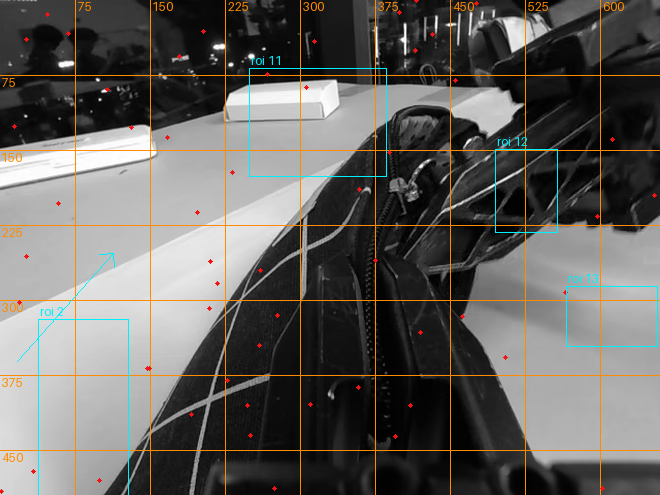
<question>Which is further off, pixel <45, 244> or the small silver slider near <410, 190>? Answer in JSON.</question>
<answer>{"value": "pixel <45, 244>"}</answer>
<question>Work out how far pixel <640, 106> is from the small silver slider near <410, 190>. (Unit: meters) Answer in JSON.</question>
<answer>{"value_m": 0.073}</answer>
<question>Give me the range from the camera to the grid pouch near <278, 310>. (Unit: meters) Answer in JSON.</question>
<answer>{"value_m": 0.111}</answer>
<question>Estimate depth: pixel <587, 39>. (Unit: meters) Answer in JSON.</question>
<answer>{"value_m": 0.113}</answer>
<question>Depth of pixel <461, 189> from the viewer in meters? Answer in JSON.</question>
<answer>{"value_m": 0.108}</answer>
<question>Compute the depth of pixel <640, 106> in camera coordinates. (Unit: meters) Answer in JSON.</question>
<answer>{"value_m": 0.116}</answer>
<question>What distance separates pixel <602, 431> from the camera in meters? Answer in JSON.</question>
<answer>{"value_m": 0.141}</answer>
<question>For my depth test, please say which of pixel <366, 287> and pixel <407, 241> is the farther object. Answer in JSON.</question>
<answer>{"value": "pixel <407, 241>"}</answer>
